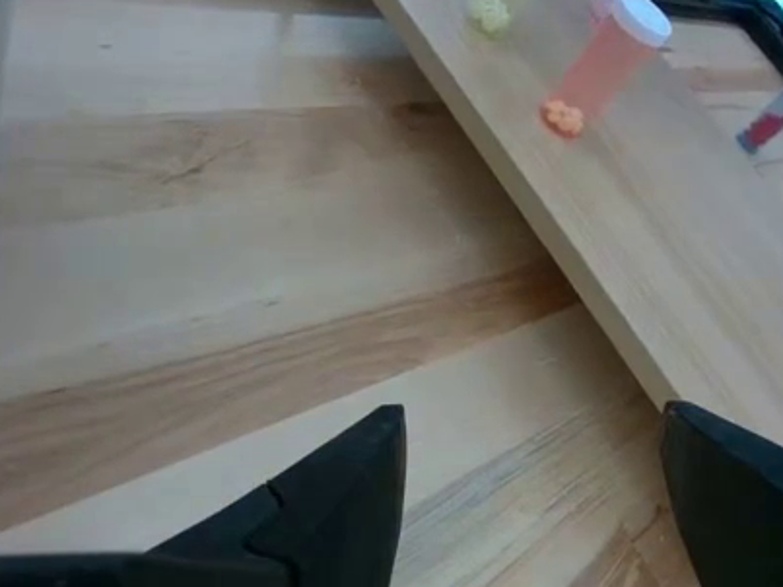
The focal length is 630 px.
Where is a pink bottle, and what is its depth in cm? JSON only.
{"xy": [636, 28], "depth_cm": 25.0}
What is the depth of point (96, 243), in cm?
20.5
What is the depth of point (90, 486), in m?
0.170
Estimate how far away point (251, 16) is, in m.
0.297
